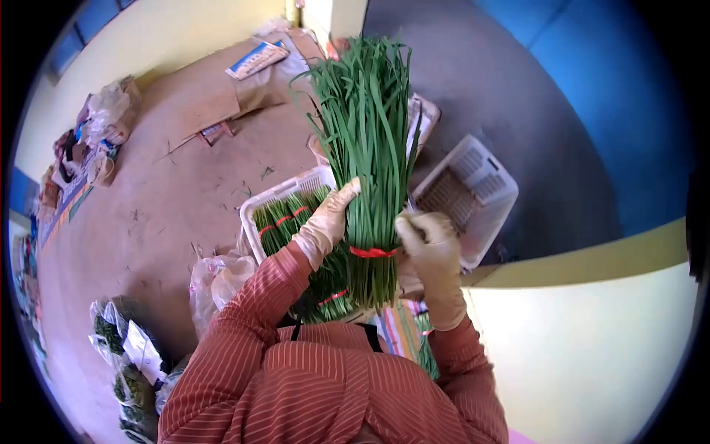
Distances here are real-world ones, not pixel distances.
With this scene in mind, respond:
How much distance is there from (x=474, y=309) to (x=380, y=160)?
103.9 centimetres

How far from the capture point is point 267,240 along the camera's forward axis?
3.205ft

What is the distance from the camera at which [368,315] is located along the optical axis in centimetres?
87.5

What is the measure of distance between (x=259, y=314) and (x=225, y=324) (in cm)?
5.3

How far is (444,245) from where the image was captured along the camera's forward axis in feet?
0.929

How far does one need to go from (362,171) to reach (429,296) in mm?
201

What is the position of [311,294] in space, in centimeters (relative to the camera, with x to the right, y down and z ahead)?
(-18.5, 27.6, 86.5)

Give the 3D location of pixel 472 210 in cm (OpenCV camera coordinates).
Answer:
(79.1, -10.0, 142.7)

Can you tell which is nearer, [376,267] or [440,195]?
[376,267]

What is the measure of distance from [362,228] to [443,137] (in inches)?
64.44

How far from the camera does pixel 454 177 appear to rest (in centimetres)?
144.9

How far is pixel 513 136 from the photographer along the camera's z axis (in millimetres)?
1579

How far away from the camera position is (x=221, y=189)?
4.235ft

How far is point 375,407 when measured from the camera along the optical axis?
172 millimetres

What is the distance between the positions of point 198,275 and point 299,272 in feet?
3.517

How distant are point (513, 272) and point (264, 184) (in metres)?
1.626

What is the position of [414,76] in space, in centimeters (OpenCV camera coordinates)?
(57.8, -152.6, 192.4)

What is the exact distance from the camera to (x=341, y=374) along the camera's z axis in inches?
8.16

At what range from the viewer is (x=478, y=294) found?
99.5 centimetres
